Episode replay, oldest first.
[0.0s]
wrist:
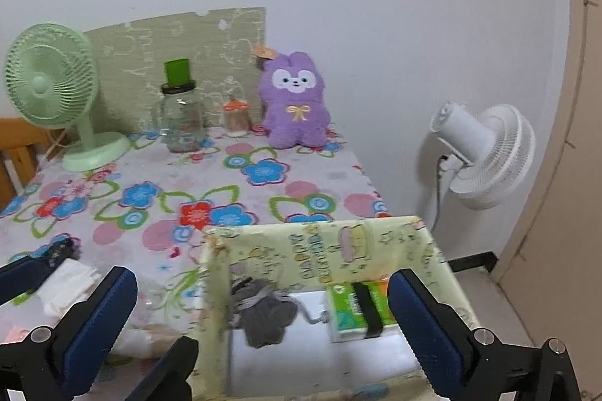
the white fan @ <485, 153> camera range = 56.8 cm
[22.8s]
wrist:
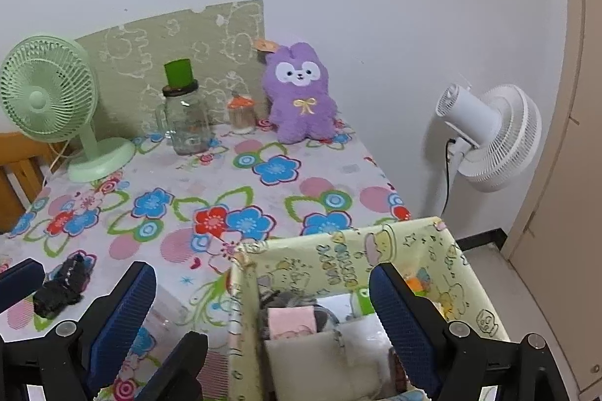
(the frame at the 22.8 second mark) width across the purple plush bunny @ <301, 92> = 12.8 cm
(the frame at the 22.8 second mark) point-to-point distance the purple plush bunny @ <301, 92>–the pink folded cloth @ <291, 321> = 44.4 cm
